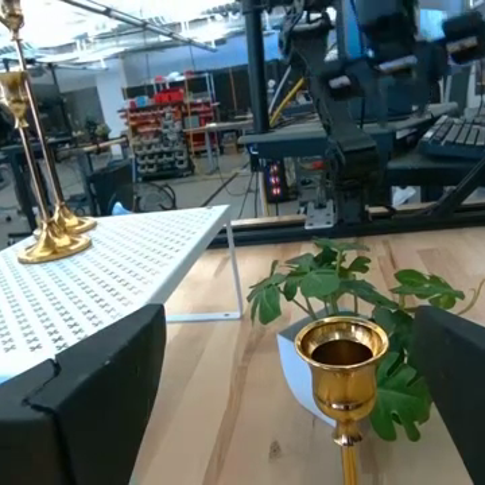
lateral move to align with the brass candle stick holder near <342, 342>: 2.4 cm to the right
the stemmed holder near <76, 224> left-right relation to gripper: left
gripper line to the brass candle stick holder near <342, 342>, vertical (wrist cam): 3.4 cm down
the brass candle stick holder near <342, 342> approach depth from the gripper tips: 4.4 cm
